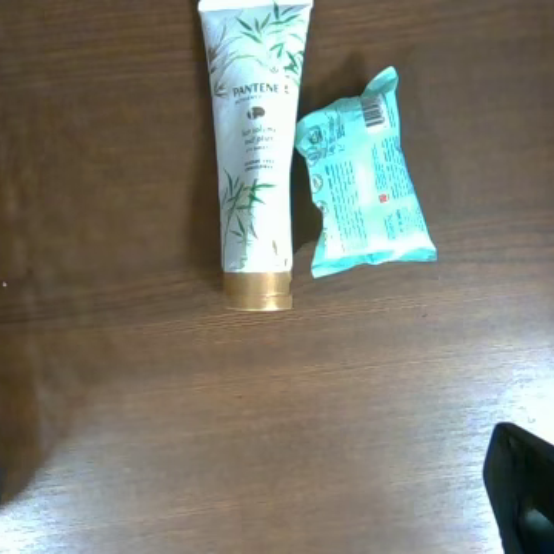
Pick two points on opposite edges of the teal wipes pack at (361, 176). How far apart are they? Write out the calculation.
Real span ≈ 11.2 cm
Endpoints: (351, 99), (374, 264)
Span in pixels = √((374 − 351)² + (264 − 99)²) = 167 px
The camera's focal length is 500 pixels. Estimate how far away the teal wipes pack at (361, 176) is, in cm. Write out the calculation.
Distance = focal length × real span / span in pixels = 500 × 11.2 / 167 = 33.5 cm
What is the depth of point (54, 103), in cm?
35.9
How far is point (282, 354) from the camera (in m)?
0.389
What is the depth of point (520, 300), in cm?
38.4
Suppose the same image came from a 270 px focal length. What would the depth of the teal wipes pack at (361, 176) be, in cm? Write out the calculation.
Distance = focal length × real span / span in pixels = 270 × 11.2 / 167 = 18.1 cm
